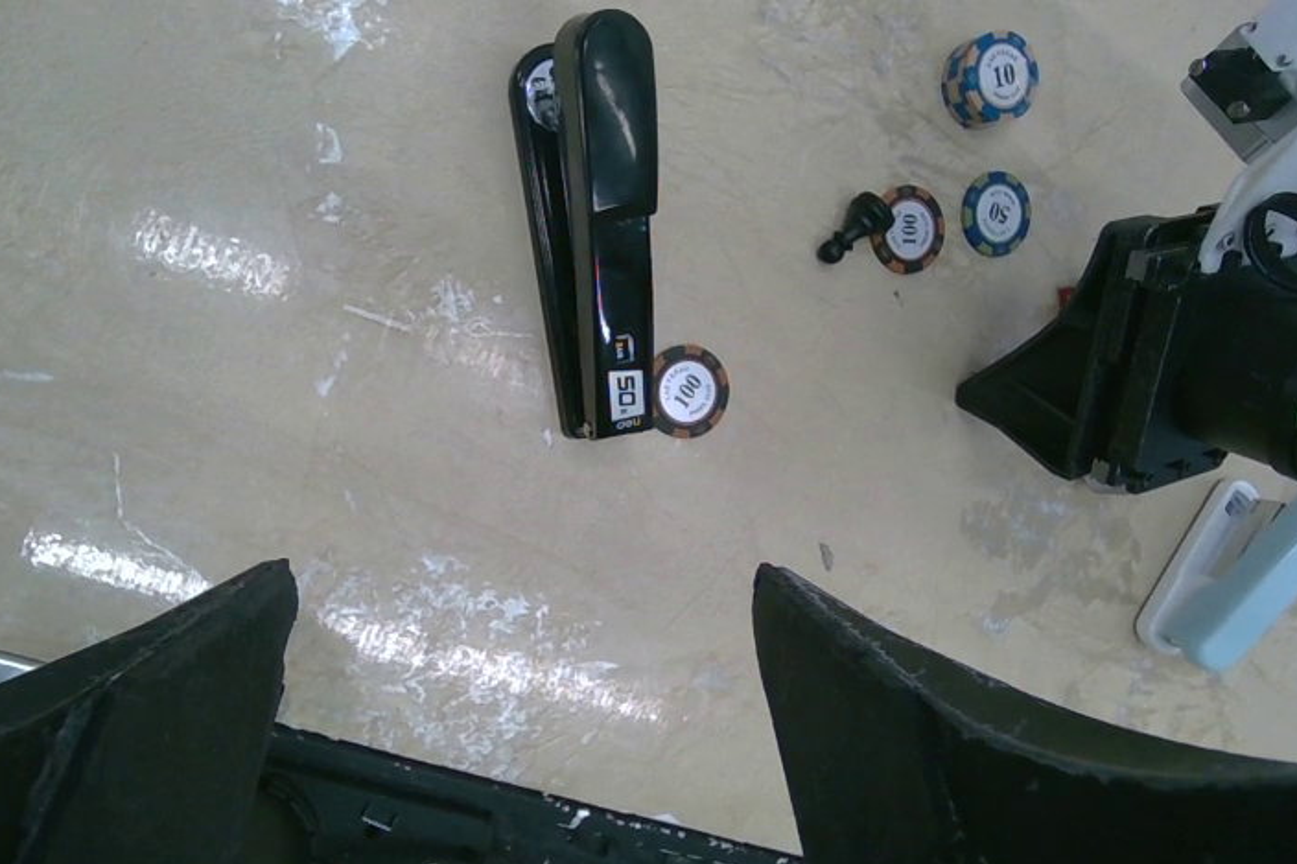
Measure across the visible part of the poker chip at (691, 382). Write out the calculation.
Real span ~ 3.9 cm
Edges: (691, 345), (691, 437)
Apparent span = 437 - 345 = 92 px
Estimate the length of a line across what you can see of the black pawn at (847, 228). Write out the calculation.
Real span ~ 3.4 cm
Edges: (819, 246), (887, 204)
Apparent span = sqrt((887 - 819)**2 + (246 - 204)**2) = 80 px
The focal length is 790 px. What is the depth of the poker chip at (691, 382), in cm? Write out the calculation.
Depth = focal length * real span / apparent span = 790 * 3.9 / 92 = 33.5 cm
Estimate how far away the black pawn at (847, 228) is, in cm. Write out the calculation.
Depth = focal length * real span / apparent span = 790 * 3.4 / 80 = 33.6 cm
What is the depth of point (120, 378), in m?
0.28
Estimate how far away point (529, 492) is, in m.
0.33
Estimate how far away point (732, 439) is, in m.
0.35
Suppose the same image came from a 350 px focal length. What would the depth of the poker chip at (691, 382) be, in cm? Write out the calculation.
Depth = focal length * real span / apparent span = 350 * 3.9 / 92 = 14.8 cm
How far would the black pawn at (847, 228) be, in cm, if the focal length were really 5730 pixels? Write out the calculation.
Depth = focal length * real span / apparent span = 5730 * 3.4 / 80 = 243.5 cm
